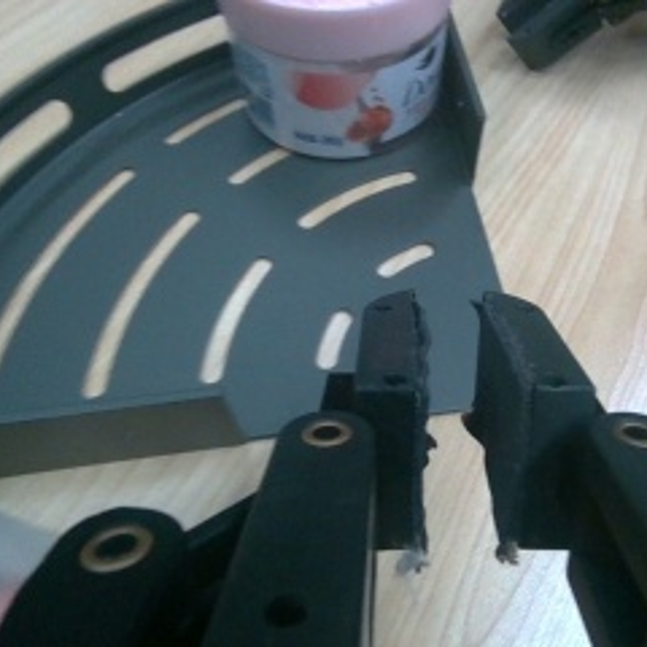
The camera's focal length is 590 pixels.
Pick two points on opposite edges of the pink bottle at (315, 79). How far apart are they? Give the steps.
Actual span: about 8.2 cm
Edges: (241, 79), (438, 79)
Apparent span = 438 - 241 = 197 px
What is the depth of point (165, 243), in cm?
23.6
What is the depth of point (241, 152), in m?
0.262
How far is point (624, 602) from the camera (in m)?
0.064
